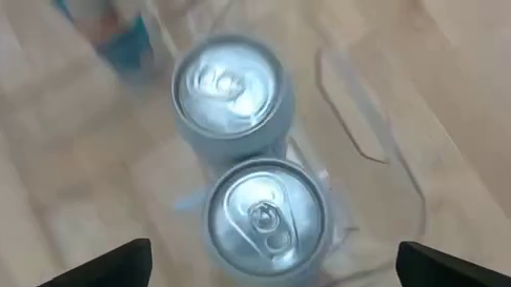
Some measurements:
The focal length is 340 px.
For a straight-on approach to the plain silver-topped can seen at (231,80), shift the end effector 1 inch left and 2 inches up.
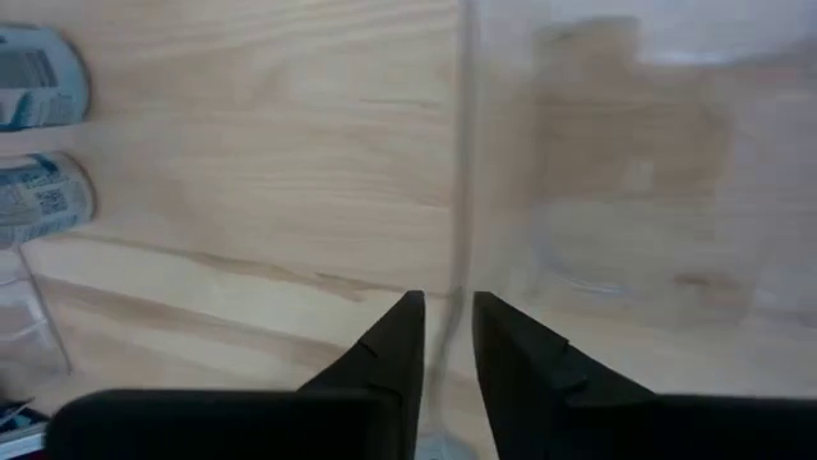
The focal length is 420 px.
For a straight-on approach to the blue can seen at (44,77), shift the end effector 8 inches left and 2 inches up.
